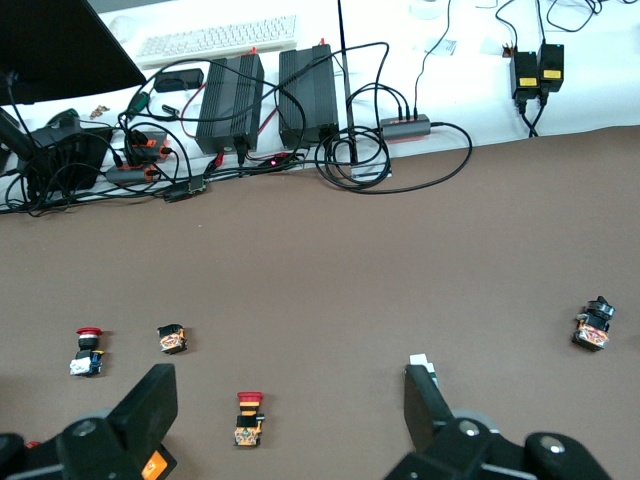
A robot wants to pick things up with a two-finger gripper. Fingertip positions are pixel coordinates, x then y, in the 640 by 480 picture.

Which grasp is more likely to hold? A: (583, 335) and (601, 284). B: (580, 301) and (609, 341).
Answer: B

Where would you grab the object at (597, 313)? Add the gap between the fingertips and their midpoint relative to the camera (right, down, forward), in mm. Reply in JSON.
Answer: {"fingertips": [[569, 316], [611, 331]], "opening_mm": 57, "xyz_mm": [398, 118, 571]}

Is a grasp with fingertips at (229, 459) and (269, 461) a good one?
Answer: No

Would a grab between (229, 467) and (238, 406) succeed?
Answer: No

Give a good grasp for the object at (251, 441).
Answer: [[235, 418], [271, 418]]

